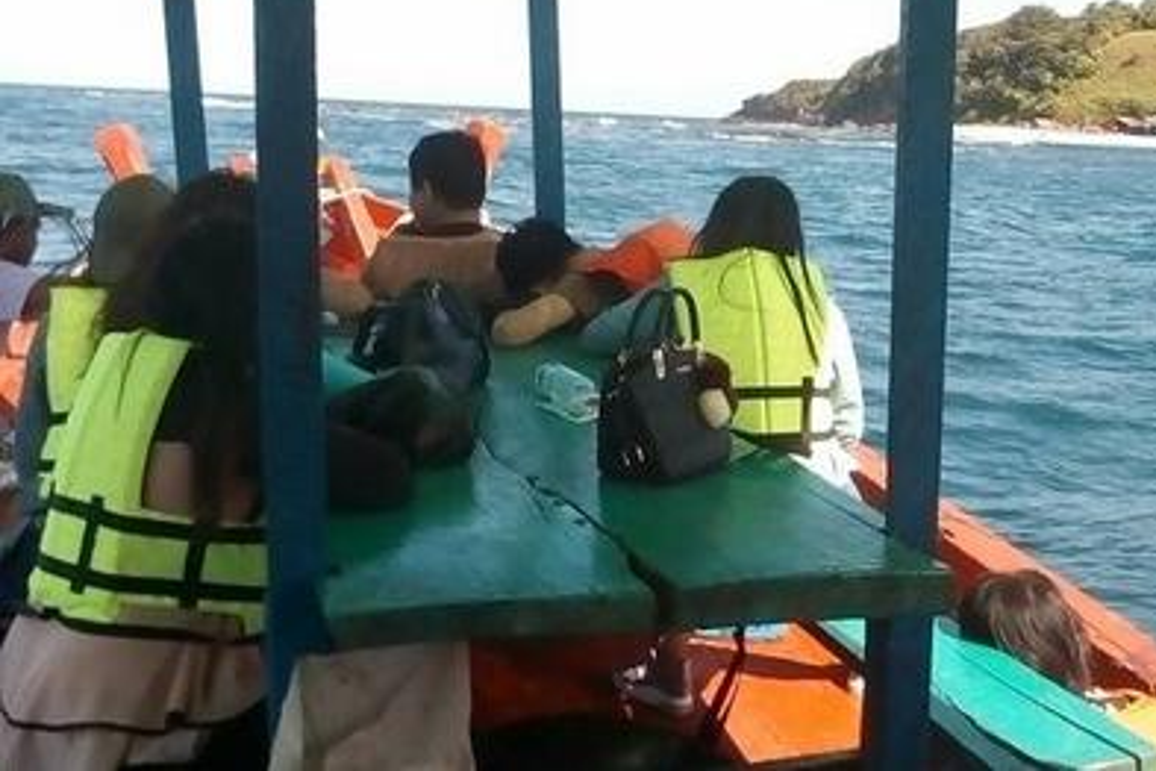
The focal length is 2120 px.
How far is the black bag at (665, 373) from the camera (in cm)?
335.5
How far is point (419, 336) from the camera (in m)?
4.281
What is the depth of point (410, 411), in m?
3.398
